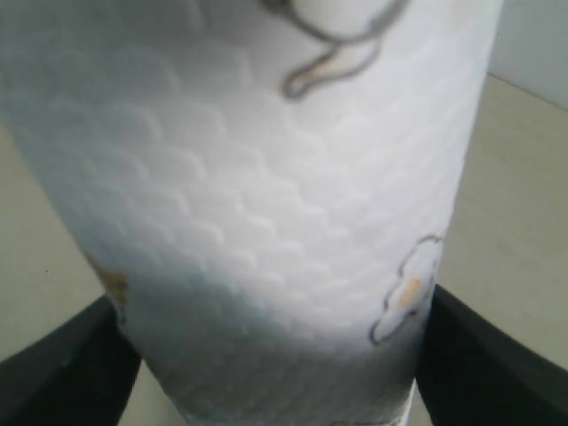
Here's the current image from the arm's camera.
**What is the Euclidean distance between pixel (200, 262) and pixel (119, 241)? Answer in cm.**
That's roughly 1.2 centimetres.

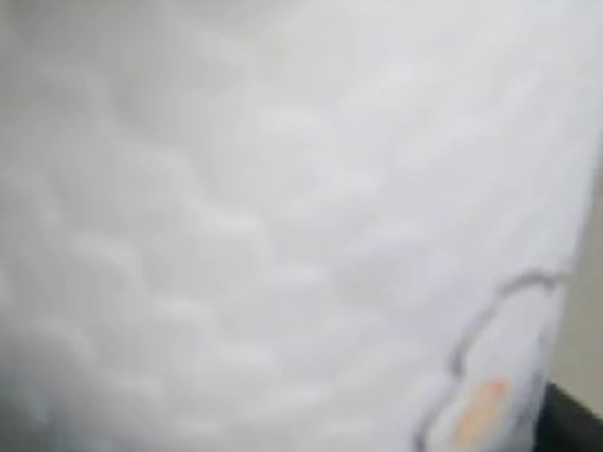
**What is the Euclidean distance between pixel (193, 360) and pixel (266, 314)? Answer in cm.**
That's roughly 0.5 centimetres.

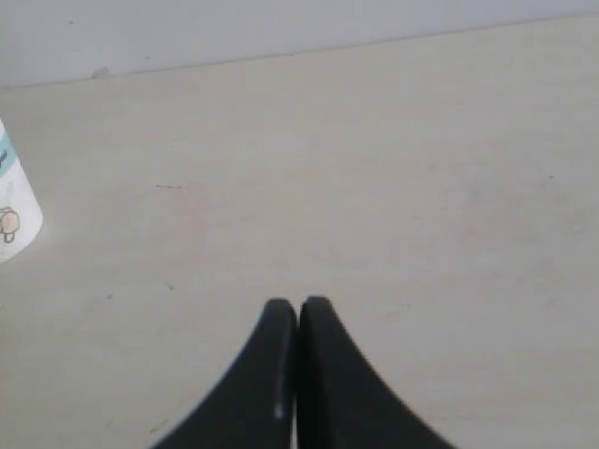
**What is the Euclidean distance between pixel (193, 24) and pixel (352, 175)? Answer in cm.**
That's roughly 29.6 centimetres.

